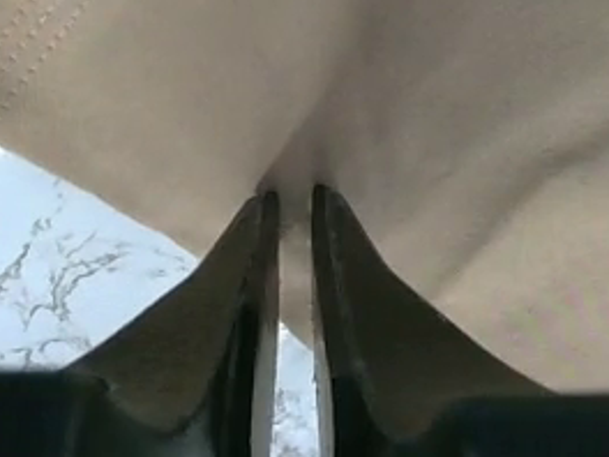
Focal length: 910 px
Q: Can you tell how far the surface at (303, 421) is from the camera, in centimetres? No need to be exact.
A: 18 cm
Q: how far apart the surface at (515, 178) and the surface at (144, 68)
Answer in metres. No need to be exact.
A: 0.06 m
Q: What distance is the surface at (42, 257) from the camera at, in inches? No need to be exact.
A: 7 in
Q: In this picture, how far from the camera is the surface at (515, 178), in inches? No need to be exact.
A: 6 in
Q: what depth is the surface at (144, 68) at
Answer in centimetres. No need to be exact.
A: 14 cm
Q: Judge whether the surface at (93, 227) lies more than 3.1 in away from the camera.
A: yes
